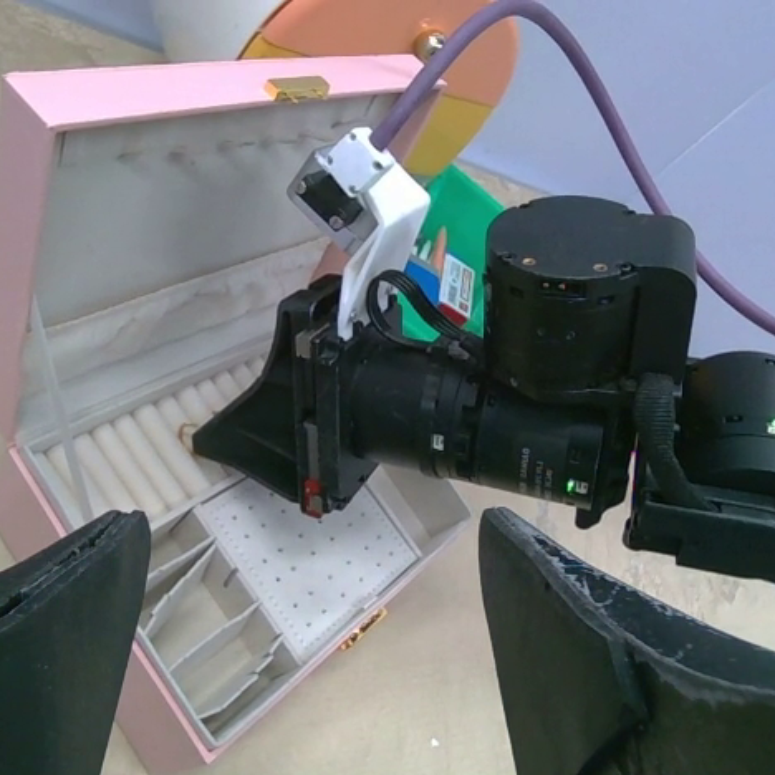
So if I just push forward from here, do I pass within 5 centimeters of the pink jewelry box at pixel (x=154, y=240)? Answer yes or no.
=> No.
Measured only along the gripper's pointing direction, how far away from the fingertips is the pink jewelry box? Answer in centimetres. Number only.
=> 19.1
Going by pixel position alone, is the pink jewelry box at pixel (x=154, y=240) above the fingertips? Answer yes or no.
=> Yes.
